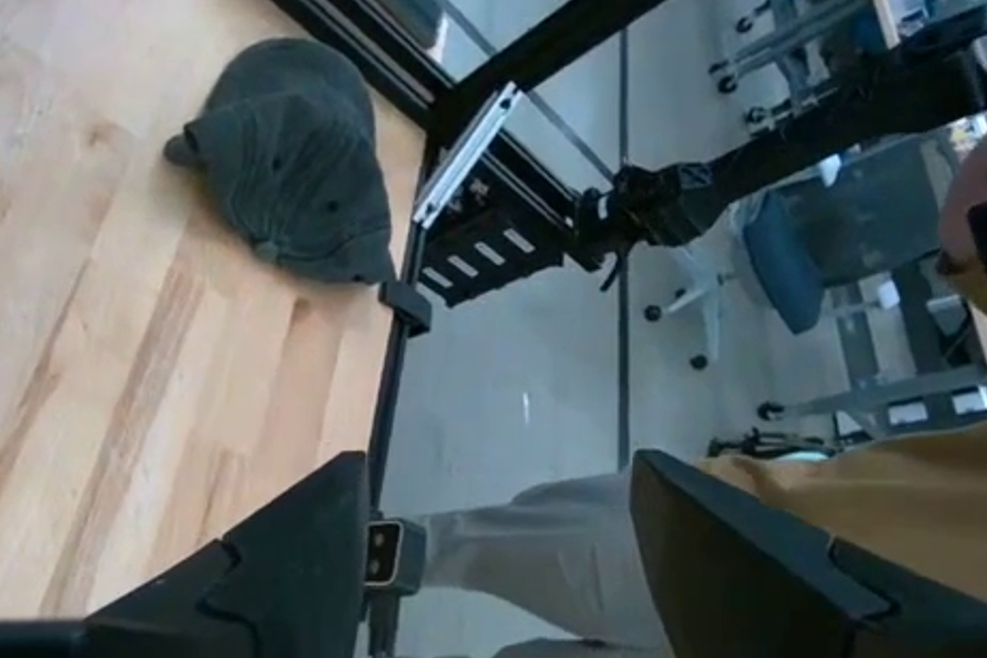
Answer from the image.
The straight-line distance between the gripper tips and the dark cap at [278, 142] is 17.2 in.
